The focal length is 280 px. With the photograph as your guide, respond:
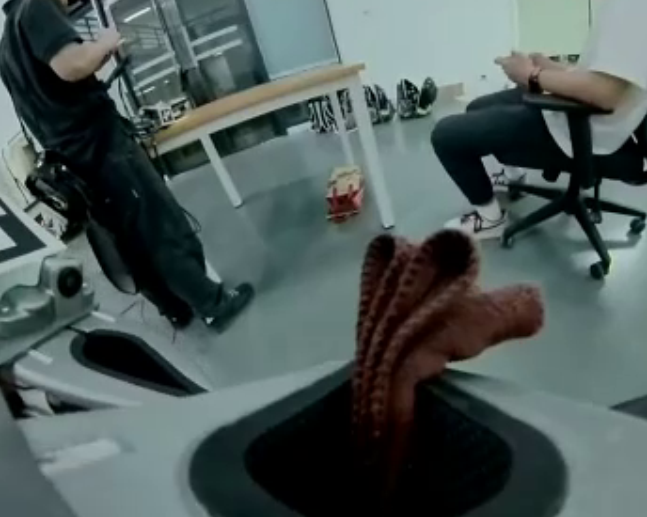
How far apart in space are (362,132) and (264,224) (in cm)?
95.2

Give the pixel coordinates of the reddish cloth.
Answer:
[420,305]

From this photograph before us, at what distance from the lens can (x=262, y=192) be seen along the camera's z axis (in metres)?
2.18

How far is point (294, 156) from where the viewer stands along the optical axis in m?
2.63

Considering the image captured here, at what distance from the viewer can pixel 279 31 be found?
2.67 metres

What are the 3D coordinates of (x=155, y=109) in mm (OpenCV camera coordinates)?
(-659, -532, 954)

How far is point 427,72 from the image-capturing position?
2.69 m

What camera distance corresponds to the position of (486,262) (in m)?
0.97

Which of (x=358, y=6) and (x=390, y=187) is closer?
(x=390, y=187)

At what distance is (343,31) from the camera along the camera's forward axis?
2.50 meters

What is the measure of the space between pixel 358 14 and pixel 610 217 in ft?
9.93

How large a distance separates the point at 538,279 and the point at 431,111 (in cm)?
239.4

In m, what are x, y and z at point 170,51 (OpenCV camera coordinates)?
(-1.874, -2.262, 2.691)

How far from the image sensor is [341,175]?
5.204ft

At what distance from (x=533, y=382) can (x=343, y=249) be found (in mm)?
946

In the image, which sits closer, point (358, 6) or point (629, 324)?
point (629, 324)

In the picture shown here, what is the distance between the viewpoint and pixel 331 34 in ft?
8.79

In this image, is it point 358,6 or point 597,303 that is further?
point 358,6
